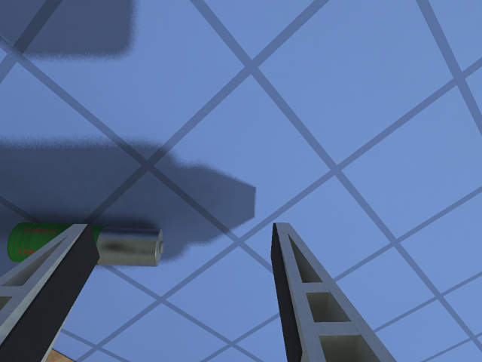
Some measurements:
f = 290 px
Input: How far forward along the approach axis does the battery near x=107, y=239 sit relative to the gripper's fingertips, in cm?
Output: About 0.9 centimetres.
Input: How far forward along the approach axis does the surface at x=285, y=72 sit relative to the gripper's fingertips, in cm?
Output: About 2.3 centimetres.
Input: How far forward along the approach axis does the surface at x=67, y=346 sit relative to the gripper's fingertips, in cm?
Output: About 1.8 centimetres.
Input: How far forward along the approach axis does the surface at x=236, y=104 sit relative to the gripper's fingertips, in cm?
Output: About 2.2 centimetres.
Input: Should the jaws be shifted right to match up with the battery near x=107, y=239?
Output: No.
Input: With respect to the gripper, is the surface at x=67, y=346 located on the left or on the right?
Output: Left.
